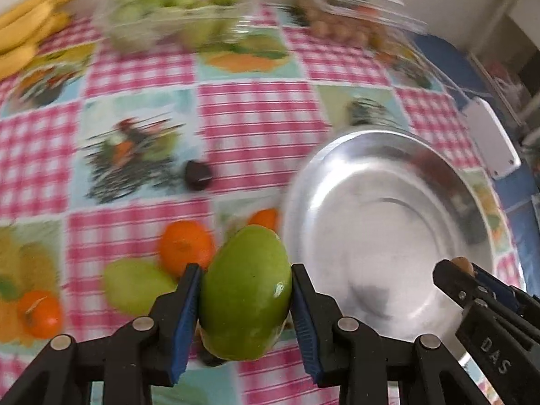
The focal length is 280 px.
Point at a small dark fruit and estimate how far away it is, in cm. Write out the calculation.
Location: (197, 174)
Endpoints: (182, 175), (214, 175)
Apparent size = 214 - 182 = 32 px
True size ~ 2.5 cm
Distance = focal length * true size / apparent size = 280 * 2.5 / 32 = 21.9 cm
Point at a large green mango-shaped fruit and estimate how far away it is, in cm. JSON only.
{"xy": [246, 293], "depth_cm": 9.5}
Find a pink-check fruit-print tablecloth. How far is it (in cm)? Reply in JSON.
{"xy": [255, 122], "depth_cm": 26.4}
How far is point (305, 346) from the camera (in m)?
0.080
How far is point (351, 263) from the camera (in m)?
0.217
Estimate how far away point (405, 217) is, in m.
0.241
